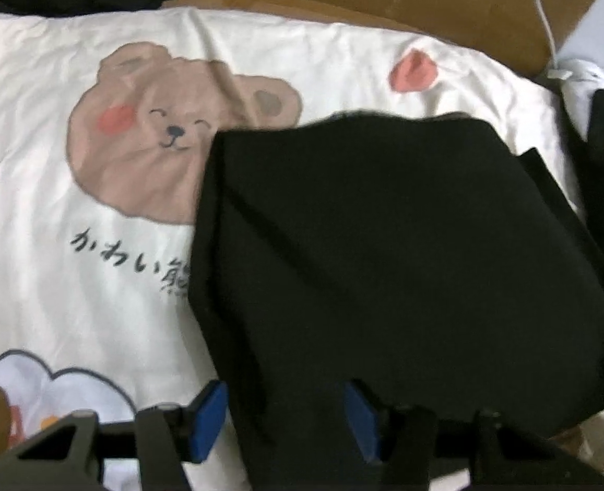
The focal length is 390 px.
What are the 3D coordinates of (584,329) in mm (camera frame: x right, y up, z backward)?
(228, -58, -245)

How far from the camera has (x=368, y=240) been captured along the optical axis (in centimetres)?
26.0

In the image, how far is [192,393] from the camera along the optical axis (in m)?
0.22

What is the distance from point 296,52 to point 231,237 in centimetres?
22.0

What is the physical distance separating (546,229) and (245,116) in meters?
0.27

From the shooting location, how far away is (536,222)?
28.2cm

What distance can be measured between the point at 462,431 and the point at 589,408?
0.24 meters

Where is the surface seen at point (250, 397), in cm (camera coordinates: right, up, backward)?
(-3.0, -8.9, -21.5)

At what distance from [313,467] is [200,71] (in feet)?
1.09

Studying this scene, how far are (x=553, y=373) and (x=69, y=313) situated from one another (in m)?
0.35

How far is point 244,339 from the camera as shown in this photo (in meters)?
0.23

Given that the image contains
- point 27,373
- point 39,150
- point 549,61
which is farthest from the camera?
point 549,61

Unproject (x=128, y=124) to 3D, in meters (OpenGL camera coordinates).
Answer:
(-0.142, 0.105, -0.290)

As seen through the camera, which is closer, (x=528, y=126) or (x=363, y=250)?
(x=363, y=250)

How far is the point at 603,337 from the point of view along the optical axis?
24.3 cm

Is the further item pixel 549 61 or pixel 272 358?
pixel 549 61

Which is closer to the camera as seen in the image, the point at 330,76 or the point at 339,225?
the point at 339,225

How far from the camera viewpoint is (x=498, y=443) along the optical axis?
0.07m

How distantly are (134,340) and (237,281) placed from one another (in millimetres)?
77

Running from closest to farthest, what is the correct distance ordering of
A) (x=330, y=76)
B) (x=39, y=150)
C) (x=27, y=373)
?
(x=27, y=373)
(x=39, y=150)
(x=330, y=76)

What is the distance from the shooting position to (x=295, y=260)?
25.1 centimetres

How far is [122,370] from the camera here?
21.6cm

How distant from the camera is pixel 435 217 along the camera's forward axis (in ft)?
0.90
